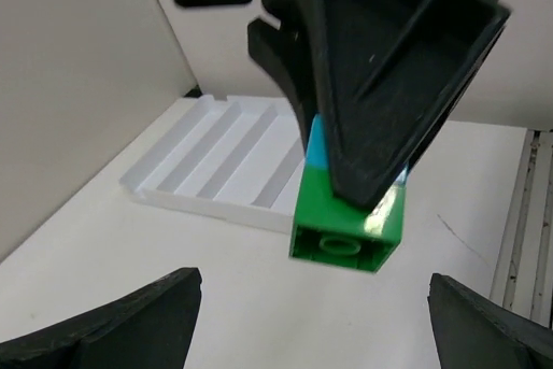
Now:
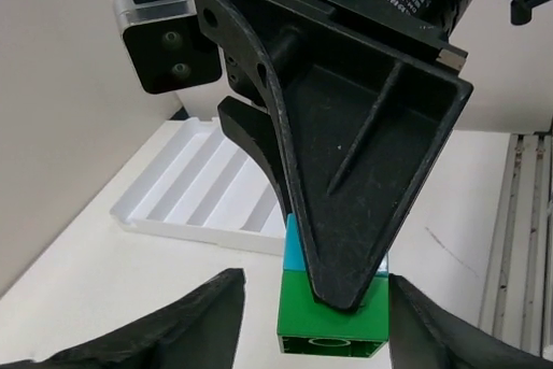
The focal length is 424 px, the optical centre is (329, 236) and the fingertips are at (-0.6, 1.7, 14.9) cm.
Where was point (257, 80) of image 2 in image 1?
out of view
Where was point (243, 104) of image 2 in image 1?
[272, 29]
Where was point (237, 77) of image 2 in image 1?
out of view
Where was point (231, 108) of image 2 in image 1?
[261, 28]
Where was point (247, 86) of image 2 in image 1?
[281, 5]
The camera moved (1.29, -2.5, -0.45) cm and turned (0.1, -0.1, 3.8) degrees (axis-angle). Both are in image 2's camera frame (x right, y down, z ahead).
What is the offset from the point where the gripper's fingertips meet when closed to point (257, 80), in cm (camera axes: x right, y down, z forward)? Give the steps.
In image 1: out of view, so can't triangulate
Depth by eye: about 14.7 cm
Right of the camera = (x - centre x) * depth / focal length = (257 - 329) * 14.7 / 424 = -2.5 cm
Down from the camera = (y - centre y) * depth / focal length = (80 - 236) * 14.7 / 424 = -5.4 cm
Offset = (right, down, depth) - fingertips = (-2.5, -5.4, 14.7) - (-0.6, 1.7, 14.9) = (-1.9, -7.1, -0.2) cm
Between the fingers? no
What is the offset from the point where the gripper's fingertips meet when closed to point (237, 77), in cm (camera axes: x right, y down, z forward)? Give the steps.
In image 1: out of view, so can't triangulate
Depth by eye: about 19.0 cm
Right of the camera = (x - centre x) * depth / focal length = (237 - 329) * 19.0 / 424 = -4.1 cm
Down from the camera = (y - centre y) * depth / focal length = (77 - 236) * 19.0 / 424 = -7.1 cm
Offset = (right, down, depth) - fingertips = (-4.1, -7.1, 19.0) - (-0.6, 1.7, 14.9) = (-3.5, -8.8, 4.1) cm
Between the fingers? no
